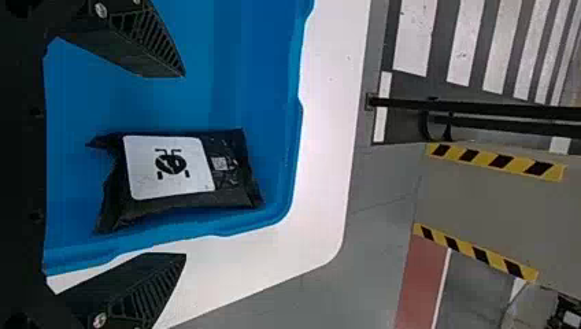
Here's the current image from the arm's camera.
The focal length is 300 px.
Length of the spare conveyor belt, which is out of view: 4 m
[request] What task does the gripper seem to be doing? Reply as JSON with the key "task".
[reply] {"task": "picking up a packet from a blue bin"}
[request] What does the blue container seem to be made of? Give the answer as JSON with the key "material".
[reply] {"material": "plastic"}
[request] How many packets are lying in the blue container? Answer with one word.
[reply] One
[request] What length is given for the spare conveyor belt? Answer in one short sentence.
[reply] The spare conveyor belt is 4 m long.
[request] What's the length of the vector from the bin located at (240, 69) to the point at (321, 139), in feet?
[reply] Best guess: 0.5 ft.
